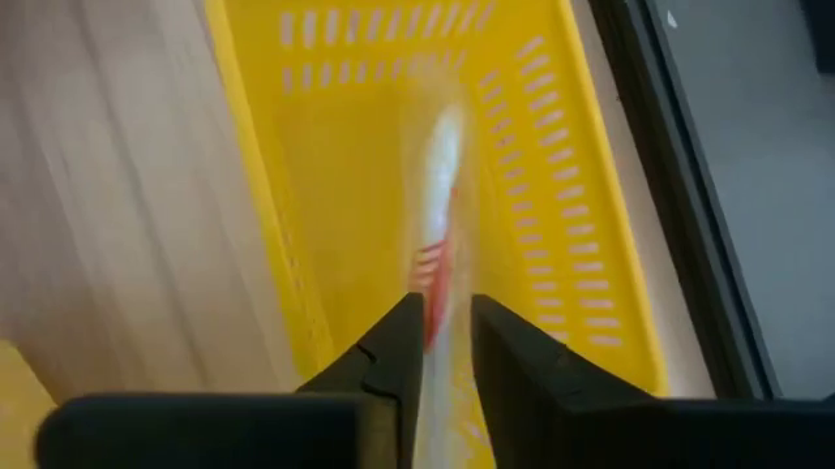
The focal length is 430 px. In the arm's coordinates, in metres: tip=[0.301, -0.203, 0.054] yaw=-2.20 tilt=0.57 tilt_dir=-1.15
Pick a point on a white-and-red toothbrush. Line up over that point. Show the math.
White-and-red toothbrush: pixel (437, 235)
Spot straight below the gripper: (430, 306)
Gap right in the picture ≈ 0.007 m
Gap up in the picture ≈ 0.024 m
Picture right, in the arm's axes = (cos(yaw), sin(yaw)) = (cos(-2.20), sin(-2.20)) = (-0.589, -0.808)
Picture up, in the arm's axes = (-sin(yaw), cos(yaw)) = (0.808, -0.589)
Move = gap right × picture right + gap up × picture up = 0.007 × (-0.589, -0.808) + 0.024 × (0.808, -0.589) = (0.015, -0.020) m
Target = tip + move = (0.301, -0.203) + (0.015, -0.020) = (0.316, -0.223) m
Distance to move = √(0.015² + (-0.020)²) = 0.025 m
Already lined up (within 0.02 m)? 0.025 ≥ 0.02, so no
